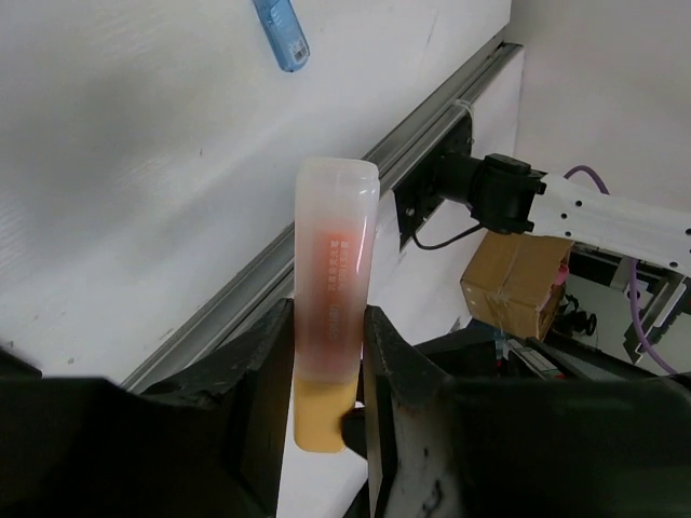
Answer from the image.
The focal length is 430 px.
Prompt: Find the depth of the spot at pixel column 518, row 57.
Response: about 26.9 in

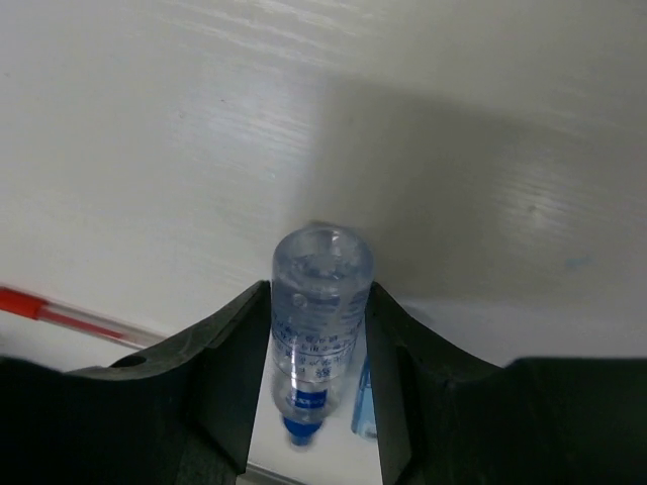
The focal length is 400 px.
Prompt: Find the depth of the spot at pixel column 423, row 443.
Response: about 2.4 in

